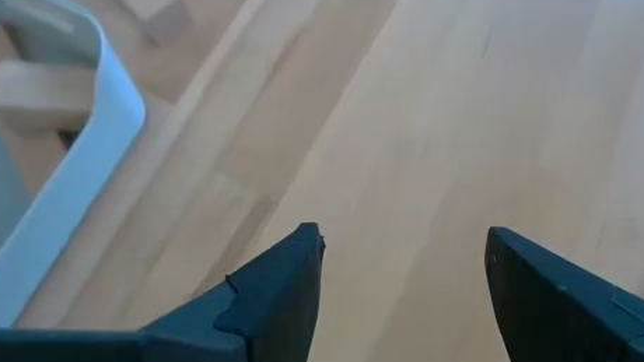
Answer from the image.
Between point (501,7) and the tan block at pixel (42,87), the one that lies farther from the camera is point (501,7).
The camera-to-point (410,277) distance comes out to 28.4 cm.
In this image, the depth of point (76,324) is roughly 27.7 cm.
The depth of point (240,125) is 30.7 cm.
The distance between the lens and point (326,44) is 32.2 cm.
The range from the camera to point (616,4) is 33.2 cm.
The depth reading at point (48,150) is 28.2 cm.
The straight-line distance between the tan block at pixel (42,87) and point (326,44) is 17.5 cm.
